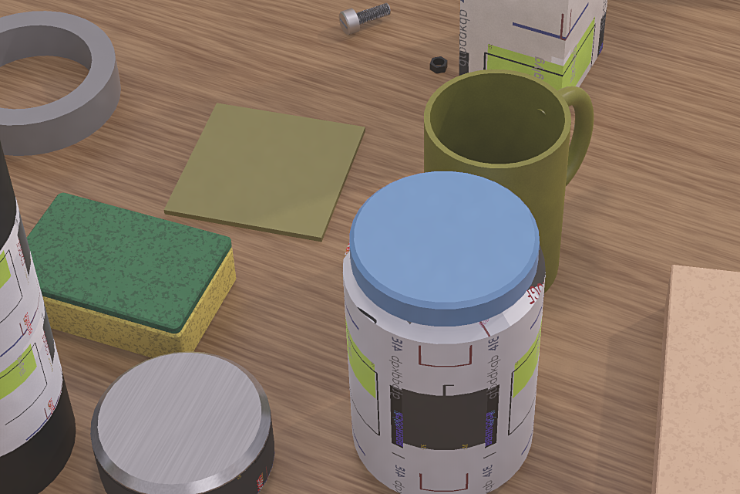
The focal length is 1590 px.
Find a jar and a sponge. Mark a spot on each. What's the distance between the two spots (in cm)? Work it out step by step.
Jar: pixel (443, 333), depth ≈ 66.1 cm
Sponge: pixel (129, 275), depth ≈ 81.4 cm
Difference across the image ≈ 15.5 cm
Depth difference = 81.4 - 66.1 = 15.3 cm
Distance = √(difference across the image² + depth difference²) = √(15.5² + 15.3²) = 21.8 cm
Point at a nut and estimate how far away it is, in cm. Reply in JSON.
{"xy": [438, 62], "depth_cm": 96.8}
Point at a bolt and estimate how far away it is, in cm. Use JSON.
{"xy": [360, 18], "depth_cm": 98.6}
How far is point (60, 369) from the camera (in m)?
0.756
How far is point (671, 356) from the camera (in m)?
0.766
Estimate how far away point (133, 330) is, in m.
0.804
